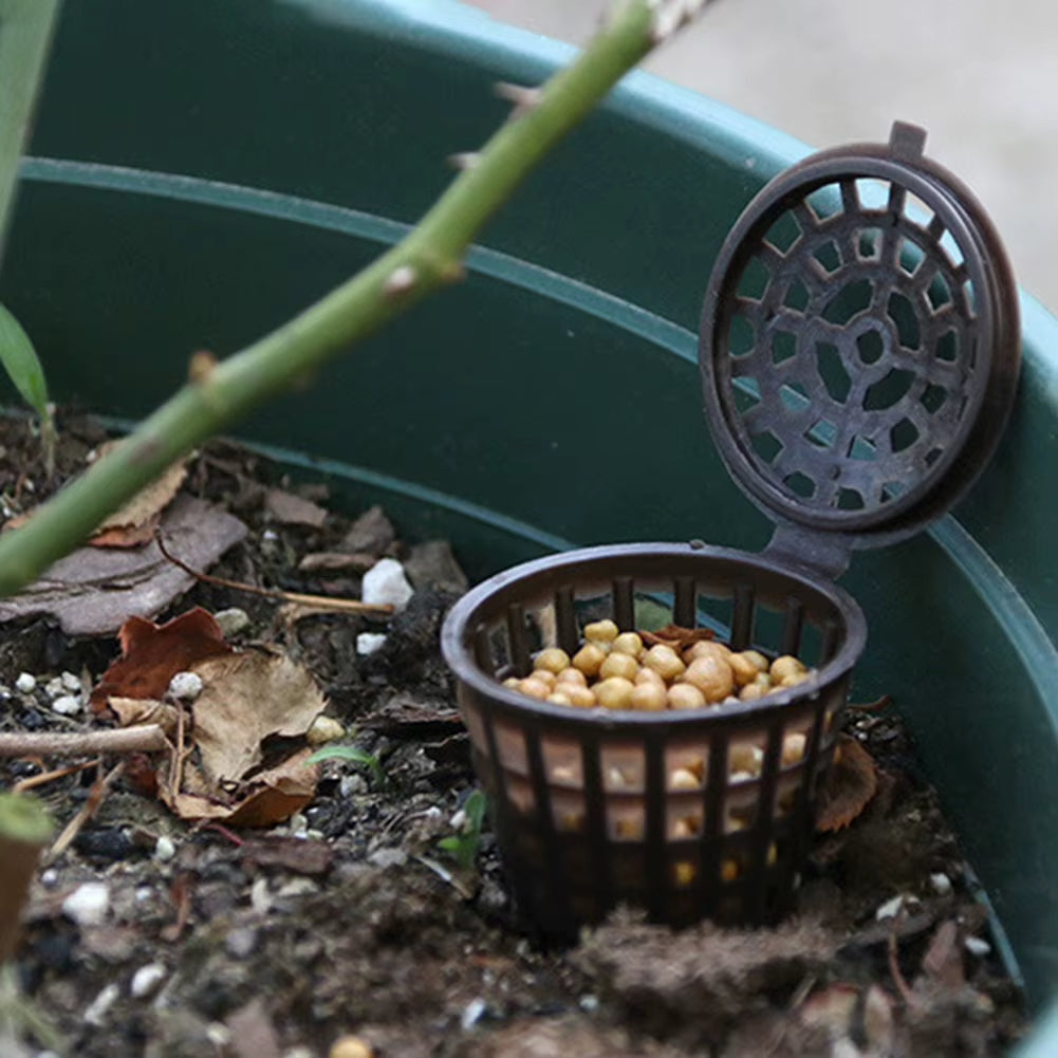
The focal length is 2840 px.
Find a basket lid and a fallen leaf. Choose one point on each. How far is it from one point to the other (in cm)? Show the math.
Basket lid: pixel (858, 348), depth ~ 24.6 cm
Fallen leaf: pixel (254, 796), depth ~ 24.5 cm
Gap in the image plane ~ 6.5 cm
Depth gap = 24.6 - 24.5 = 0.1 cm
Straight-line distance = sqrt(gap in the image plane**2 + depth gap**2) = sqrt(6.5**2 + 0.1**2) = 6.5 cm
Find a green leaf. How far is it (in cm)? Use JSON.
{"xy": [351, 757], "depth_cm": 24.9}
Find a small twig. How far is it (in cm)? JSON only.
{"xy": [275, 593], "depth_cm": 28.1}
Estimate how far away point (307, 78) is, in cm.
28.6
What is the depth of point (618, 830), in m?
0.221
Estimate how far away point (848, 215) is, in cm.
24.2
